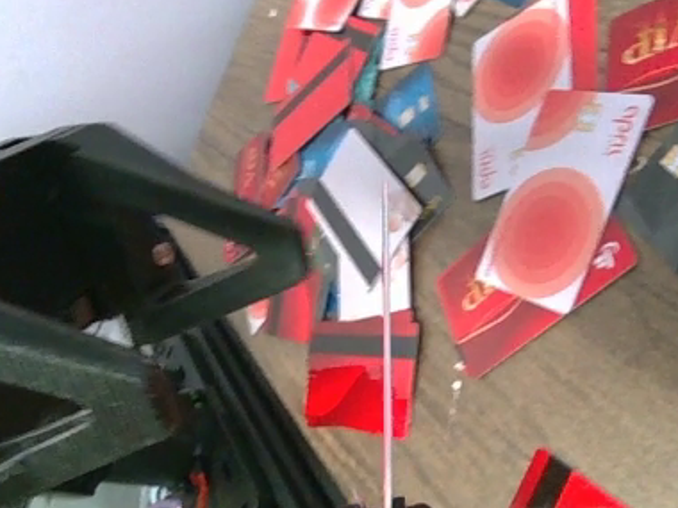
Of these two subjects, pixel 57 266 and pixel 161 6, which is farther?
pixel 161 6

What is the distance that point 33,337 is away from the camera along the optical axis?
0.12 m

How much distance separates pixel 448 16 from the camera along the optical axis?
0.37 m

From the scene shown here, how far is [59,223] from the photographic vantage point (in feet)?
0.66

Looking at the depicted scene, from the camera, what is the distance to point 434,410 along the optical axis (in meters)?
0.30

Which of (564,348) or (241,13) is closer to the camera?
(564,348)

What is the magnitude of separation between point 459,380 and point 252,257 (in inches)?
5.67

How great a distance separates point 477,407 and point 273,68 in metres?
0.34

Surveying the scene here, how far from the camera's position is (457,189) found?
12.96 inches

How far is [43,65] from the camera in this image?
2.037ft

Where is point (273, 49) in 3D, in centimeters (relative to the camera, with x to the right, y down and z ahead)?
(-4.9, -15.7, 54.6)

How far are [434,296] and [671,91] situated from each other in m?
0.13

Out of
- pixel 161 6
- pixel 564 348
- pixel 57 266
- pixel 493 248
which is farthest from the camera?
pixel 161 6

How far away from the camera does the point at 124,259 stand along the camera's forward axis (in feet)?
0.66

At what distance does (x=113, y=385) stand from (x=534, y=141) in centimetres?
22.0

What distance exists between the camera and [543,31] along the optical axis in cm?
30.8

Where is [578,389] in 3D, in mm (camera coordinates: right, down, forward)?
(87, 49, 244)

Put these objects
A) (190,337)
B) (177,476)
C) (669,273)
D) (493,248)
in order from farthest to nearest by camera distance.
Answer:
(190,337), (177,476), (493,248), (669,273)

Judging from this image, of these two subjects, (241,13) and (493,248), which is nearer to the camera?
(493,248)

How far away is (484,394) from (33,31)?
0.52m

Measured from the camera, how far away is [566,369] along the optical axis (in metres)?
0.25

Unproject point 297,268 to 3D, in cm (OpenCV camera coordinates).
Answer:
(-1.0, 0.4, 17.7)

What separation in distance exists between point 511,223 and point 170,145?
474 millimetres
